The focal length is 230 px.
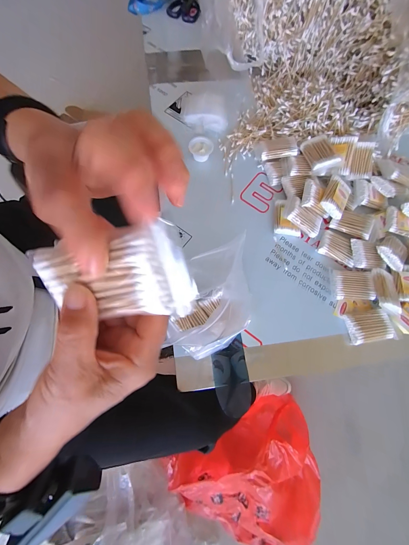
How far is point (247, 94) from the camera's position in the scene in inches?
22.90

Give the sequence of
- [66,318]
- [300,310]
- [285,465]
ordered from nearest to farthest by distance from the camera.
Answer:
[66,318] < [300,310] < [285,465]

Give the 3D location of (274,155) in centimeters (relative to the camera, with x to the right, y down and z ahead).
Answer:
(15.1, -25.1, 49.7)

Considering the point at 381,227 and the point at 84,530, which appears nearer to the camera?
the point at 381,227

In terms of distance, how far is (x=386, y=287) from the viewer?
41.7cm

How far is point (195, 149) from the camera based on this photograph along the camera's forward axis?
502 millimetres

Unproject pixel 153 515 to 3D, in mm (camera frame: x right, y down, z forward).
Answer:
(-127, 606, 576)

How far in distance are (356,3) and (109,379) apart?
82.2cm

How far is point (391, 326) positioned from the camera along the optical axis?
418 millimetres

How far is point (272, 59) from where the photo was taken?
58.4 cm

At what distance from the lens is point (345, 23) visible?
1.671 feet

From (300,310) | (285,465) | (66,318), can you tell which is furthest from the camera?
(285,465)

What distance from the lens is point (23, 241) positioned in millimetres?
365

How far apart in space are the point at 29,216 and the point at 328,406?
1036 millimetres

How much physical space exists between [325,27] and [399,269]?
557mm

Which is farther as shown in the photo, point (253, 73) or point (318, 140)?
point (253, 73)

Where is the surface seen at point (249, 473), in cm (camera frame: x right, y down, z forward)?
(10.5, 47.0, 54.1)

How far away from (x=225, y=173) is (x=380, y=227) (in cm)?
34.4

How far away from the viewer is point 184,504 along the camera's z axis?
637mm

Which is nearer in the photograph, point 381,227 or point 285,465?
point 381,227

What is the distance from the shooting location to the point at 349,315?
432mm

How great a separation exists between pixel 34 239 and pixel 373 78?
2.504 feet

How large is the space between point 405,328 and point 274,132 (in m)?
0.479
